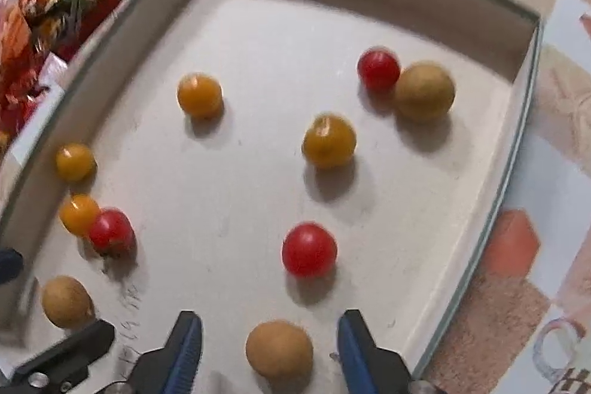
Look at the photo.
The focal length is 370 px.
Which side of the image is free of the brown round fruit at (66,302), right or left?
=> right
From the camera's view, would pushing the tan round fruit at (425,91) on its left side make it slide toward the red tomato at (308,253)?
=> no
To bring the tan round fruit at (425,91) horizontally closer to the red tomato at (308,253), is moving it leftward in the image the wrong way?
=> no
